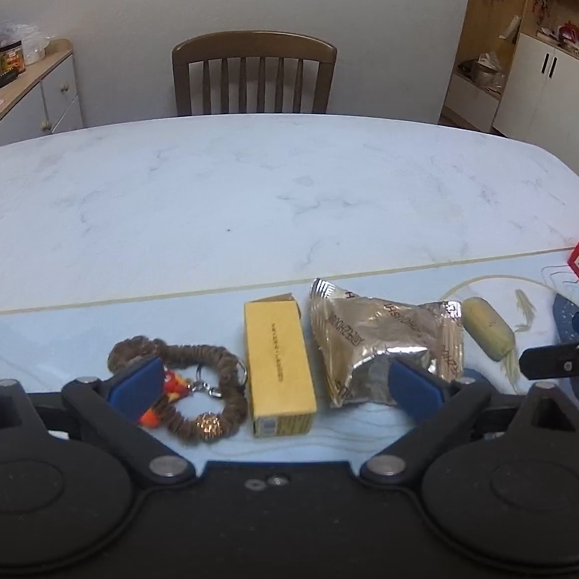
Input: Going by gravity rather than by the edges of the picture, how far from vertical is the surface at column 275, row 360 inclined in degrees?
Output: 89
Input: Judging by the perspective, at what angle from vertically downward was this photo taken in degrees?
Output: 42
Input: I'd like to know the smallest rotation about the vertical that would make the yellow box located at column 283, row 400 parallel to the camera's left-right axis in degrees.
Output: 83
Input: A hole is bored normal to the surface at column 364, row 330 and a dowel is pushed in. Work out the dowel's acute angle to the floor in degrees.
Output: 66
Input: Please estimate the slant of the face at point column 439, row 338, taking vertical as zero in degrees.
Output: 57
